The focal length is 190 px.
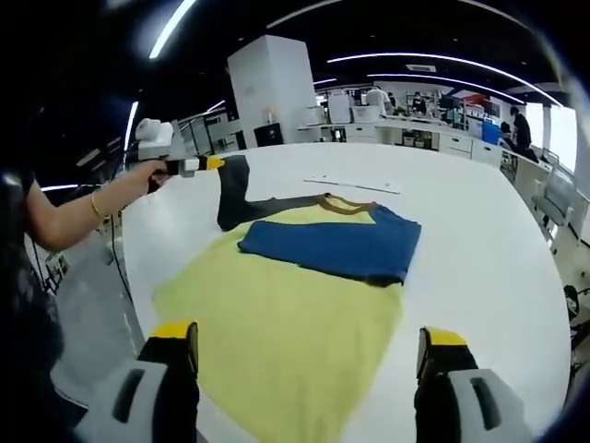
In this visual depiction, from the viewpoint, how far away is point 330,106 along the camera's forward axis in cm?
207.5

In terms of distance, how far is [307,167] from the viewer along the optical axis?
708 millimetres

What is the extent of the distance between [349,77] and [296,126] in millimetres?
4571

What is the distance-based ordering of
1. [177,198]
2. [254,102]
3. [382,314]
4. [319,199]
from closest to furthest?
[382,314]
[319,199]
[177,198]
[254,102]

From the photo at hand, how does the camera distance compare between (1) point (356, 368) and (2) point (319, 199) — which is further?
(2) point (319, 199)

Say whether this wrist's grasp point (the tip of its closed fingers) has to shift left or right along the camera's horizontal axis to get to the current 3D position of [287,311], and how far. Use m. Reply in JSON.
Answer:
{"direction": "left", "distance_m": 0.032}

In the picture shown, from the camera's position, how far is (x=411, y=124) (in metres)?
2.037

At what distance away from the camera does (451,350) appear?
0.061 meters

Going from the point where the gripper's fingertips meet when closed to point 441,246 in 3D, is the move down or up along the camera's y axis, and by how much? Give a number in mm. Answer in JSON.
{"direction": "up", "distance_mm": 38}

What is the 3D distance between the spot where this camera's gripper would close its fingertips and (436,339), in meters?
0.079

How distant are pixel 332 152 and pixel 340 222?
63.4 cm

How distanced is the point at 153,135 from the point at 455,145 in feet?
8.020

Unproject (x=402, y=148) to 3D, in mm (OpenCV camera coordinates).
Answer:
(502, -450, 831)

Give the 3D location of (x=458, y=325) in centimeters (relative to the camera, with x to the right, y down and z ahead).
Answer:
(18.2, 10.5, 15.8)

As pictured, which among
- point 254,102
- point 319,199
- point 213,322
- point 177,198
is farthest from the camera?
point 254,102

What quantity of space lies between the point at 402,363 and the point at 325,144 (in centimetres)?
114.5

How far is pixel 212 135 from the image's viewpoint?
5.170m

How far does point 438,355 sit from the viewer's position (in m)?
0.061

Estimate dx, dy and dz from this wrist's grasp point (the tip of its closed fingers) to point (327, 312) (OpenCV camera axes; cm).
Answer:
(1.7, 3.5, 9.1)

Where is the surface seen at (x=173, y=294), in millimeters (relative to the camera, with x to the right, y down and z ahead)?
(-226, 102, 274)

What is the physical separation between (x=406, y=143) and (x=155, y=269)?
510.2 cm

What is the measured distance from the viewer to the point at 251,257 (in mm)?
326

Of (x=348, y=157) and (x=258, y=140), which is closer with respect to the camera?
(x=348, y=157)

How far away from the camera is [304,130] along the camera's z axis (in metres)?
2.690

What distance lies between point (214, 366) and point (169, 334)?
5.64 inches

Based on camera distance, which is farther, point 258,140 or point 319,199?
point 258,140

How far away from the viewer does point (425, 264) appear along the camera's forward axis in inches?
9.71
